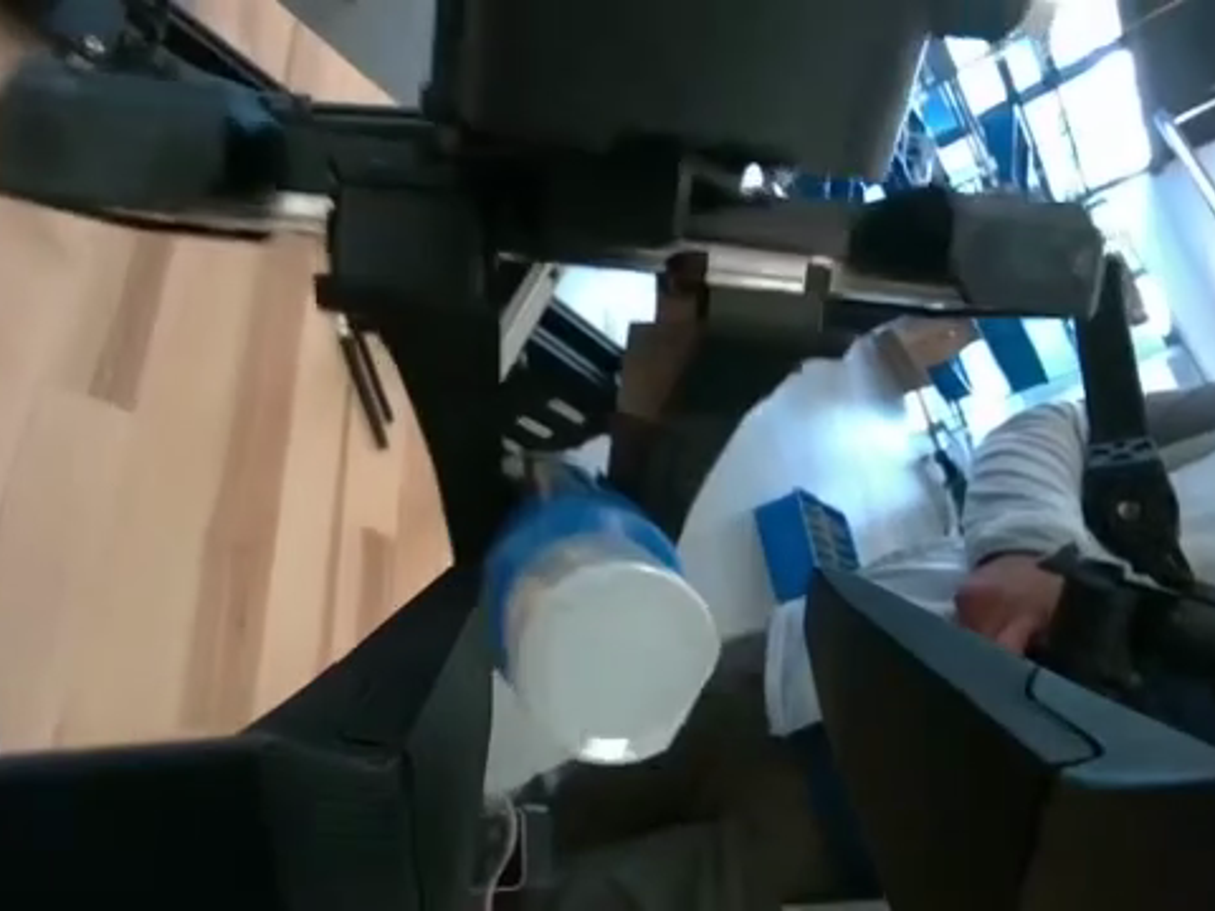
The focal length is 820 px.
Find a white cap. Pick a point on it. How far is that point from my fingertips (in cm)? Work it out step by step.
Where the fingertips would meet: pixel (681, 606), depth ~ 11.0 cm
White cap: pixel (613, 633), depth ~ 8.2 cm
Ahead = object depth - fingertip depth = 8.2 - 11.0 = -2.8 cm
Right of the fingertips ~ -0.9 cm
Down from the fingertips ~ -0.2 cm
Distance = sqrt(ahead**2 + right**2 + down**2) = sqrt((-2.8)**2 + (-0.9)**2 + (-0.2)**2) = 2.9 cm
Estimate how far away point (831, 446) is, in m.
4.253
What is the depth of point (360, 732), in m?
0.063
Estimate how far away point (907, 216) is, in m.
0.149
